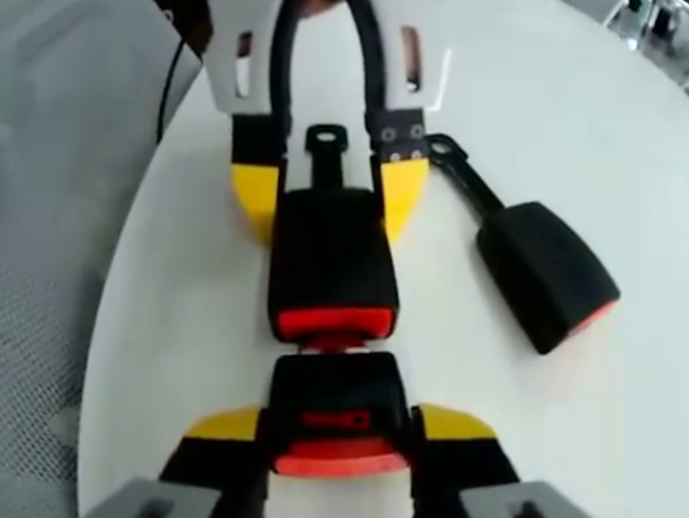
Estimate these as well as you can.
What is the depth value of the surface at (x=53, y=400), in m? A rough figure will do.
roughly 0.12 m

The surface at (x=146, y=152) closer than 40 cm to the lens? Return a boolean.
true

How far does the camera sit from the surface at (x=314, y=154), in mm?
roughly 199 mm

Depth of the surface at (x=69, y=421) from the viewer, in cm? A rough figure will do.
roughly 12 cm

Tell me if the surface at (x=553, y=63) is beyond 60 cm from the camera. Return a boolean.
false

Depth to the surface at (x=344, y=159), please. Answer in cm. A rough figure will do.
roughly 21 cm

